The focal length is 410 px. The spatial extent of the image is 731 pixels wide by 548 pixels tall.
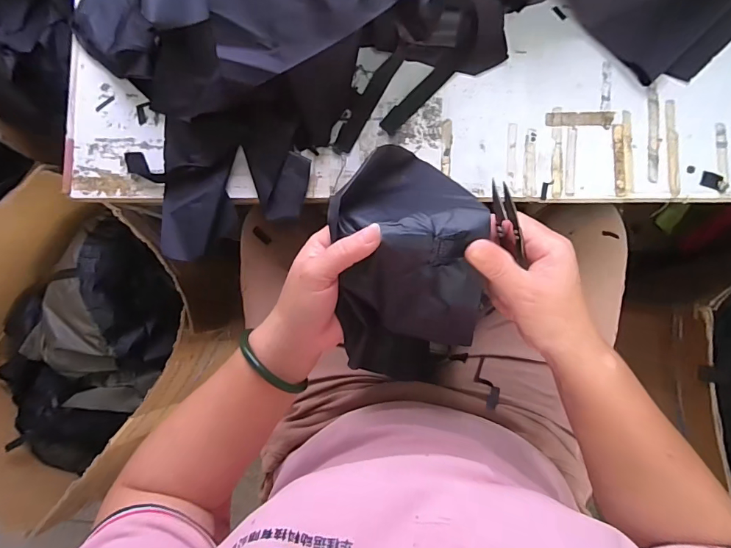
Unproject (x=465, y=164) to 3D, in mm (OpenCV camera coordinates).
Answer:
(109, -119, 450)

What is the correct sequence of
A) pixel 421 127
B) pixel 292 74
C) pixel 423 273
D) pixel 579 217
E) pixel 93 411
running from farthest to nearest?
1. pixel 93 411
2. pixel 579 217
3. pixel 421 127
4. pixel 292 74
5. pixel 423 273

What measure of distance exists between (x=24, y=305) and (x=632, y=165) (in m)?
1.151

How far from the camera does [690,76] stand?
0.427 meters

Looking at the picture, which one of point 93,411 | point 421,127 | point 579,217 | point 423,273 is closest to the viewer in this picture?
point 423,273

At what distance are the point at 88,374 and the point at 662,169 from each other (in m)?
1.073

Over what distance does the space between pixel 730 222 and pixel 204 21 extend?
1034 mm

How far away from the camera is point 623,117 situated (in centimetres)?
43.3

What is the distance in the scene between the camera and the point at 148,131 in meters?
0.493

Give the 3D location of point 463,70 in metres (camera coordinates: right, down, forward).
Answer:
(0.108, -0.223, 0.454)

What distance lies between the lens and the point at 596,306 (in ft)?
1.725

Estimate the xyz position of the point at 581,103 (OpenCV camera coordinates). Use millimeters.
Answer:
(229, -181, 439)

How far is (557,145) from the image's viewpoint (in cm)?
44.1

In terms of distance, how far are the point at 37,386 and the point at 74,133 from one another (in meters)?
0.670

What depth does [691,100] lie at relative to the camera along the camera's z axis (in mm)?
426

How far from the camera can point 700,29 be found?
1.385ft

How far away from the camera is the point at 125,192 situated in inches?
19.33

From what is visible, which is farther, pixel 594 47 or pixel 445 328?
pixel 594 47

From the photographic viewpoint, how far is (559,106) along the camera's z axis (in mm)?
442

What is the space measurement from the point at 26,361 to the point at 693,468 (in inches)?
45.90

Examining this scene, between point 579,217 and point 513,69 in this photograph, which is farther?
point 579,217

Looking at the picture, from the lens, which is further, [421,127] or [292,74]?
[421,127]

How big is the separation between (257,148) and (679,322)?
0.629 meters
